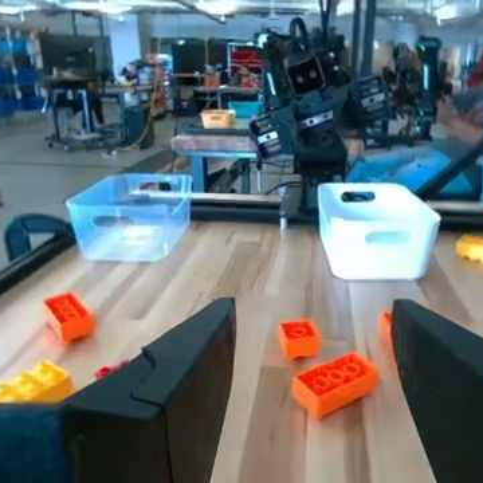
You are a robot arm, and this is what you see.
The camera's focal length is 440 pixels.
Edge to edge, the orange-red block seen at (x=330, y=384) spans 0.04 m.
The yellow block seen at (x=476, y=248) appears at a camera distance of 0.63 m.
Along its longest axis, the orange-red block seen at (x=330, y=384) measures 0.07 m.
